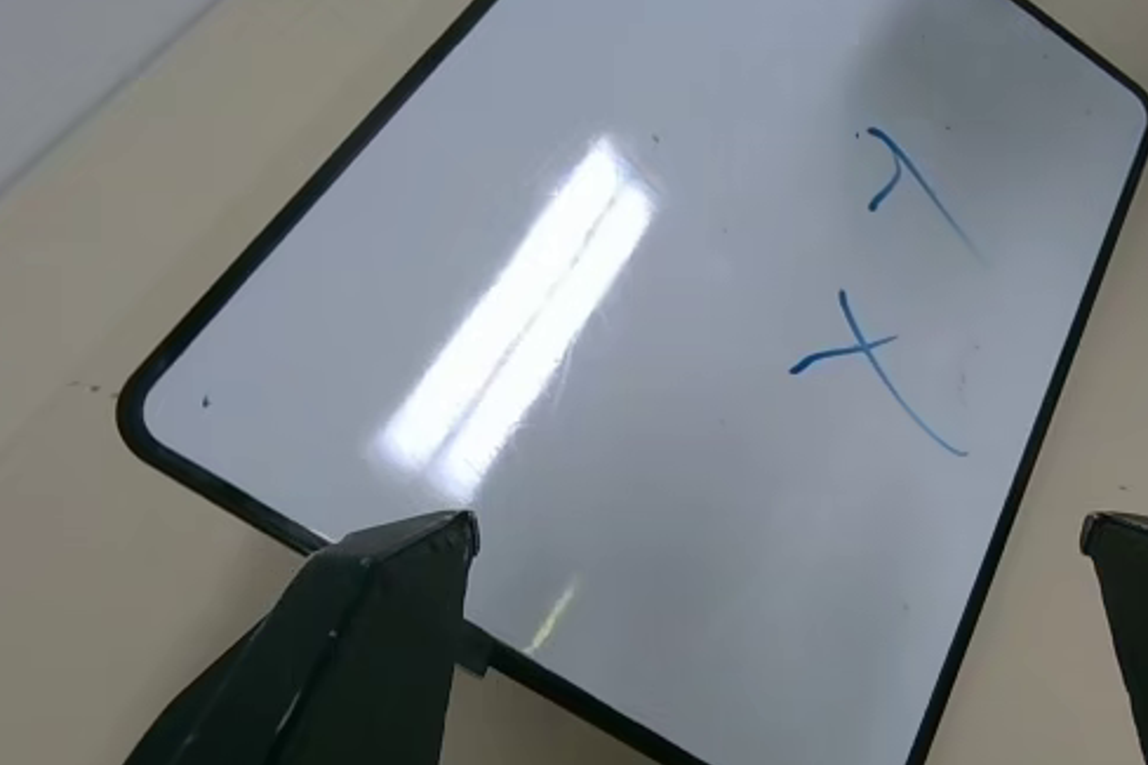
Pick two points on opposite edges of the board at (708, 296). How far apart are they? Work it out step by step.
Physical span ~ 18.7 cm
Endpoints: (383, 104), (1023, 482)
Apparent span = sqrt((1023 - 383)**2 + (482 - 104)**2) = 743 px
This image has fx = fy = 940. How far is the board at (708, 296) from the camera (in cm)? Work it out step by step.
Distance from the camera = focal length * physical span / apparent span = 940 * 18.7 / 743 = 23.7 cm
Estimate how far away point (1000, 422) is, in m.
0.26
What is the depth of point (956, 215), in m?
0.27
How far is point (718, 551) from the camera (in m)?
0.22
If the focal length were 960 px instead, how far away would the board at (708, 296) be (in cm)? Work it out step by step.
Distance from the camera = focal length * physical span / apparent span = 960 * 18.7 / 743 = 24.2 cm
